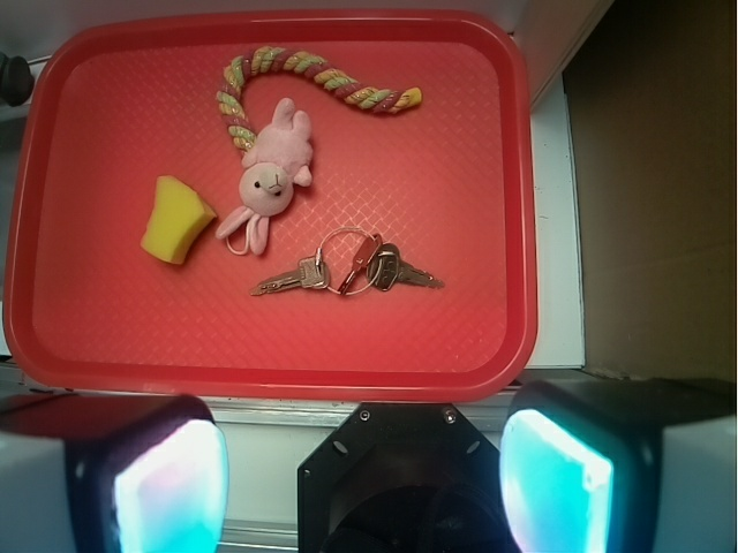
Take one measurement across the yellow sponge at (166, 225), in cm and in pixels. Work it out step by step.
True span: about 6.3 cm
Opposite edges: (147, 252), (192, 190)
Span in the image = sqrt((192 - 147)^2 + (252 - 190)^2) = 77 px
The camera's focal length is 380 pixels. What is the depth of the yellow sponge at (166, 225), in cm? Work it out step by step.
Distance from the camera = focal length * true span / span in the image = 380 * 6.3 / 77 = 31.1 cm
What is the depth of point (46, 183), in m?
0.336
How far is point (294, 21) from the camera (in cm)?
32.6
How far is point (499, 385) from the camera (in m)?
0.298
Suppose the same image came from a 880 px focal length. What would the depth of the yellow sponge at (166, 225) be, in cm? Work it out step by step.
Distance from the camera = focal length * true span / span in the image = 880 * 6.3 / 77 = 72.0 cm
